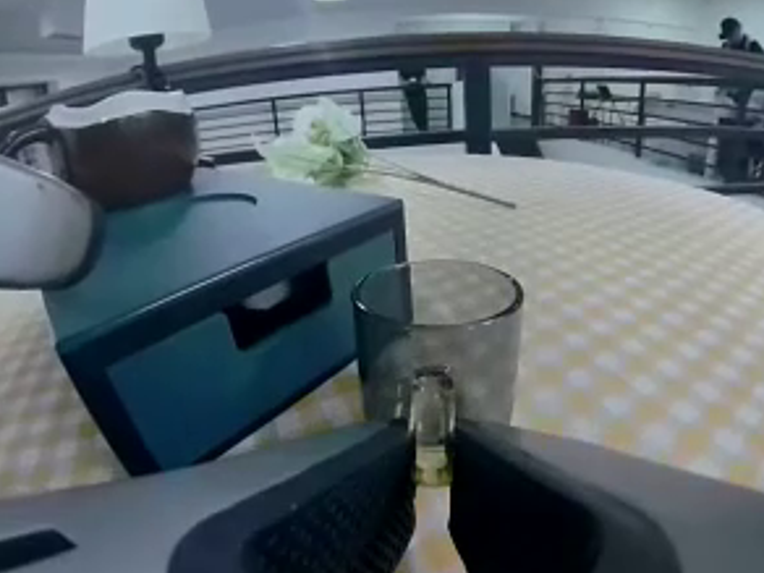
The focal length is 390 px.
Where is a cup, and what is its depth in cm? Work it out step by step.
Pixel: (427, 341)
Endpoints: (362, 371), (516, 371)
Span in pixels = 516 - 362 = 154 px
True span ≈ 4.8 cm
Distance from the camera = focal length · true span / span in pixels = 390 · 4.8 / 154 = 12.2 cm
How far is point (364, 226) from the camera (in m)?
0.168
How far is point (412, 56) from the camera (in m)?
0.796
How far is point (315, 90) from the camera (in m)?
5.158
